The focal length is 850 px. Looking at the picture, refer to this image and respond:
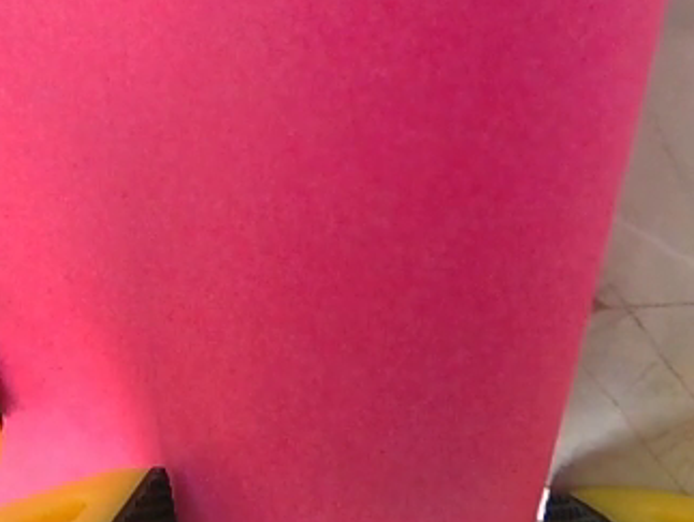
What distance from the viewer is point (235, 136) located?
0.076 m

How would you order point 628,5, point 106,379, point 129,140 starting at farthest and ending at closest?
point 106,379
point 129,140
point 628,5

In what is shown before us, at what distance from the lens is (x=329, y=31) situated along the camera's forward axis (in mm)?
67

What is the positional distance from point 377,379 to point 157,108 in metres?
0.033

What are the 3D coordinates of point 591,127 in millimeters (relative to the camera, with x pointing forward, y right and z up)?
(65, 19, 11)

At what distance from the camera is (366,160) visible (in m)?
0.071

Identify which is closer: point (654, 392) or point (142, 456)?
point (654, 392)

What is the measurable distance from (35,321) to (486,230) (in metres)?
0.060

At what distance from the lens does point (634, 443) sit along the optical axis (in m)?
0.082

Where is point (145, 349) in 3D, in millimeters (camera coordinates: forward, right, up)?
(95, -22, -10)

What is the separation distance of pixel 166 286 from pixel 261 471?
0.023m

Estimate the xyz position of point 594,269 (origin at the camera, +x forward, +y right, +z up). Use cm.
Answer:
(7.4, 2.2, -0.1)

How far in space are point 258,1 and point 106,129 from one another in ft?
0.076

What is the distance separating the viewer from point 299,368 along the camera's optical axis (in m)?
0.086

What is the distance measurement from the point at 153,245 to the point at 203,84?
20mm

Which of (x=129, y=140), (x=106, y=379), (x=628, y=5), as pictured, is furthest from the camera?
(x=106, y=379)

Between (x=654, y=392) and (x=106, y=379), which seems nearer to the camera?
(x=654, y=392)

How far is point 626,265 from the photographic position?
73 mm

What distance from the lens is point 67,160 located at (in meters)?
0.087

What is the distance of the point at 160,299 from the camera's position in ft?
0.296

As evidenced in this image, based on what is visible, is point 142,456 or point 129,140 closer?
point 129,140

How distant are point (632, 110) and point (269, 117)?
0.099 ft

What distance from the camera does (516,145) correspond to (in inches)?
2.63
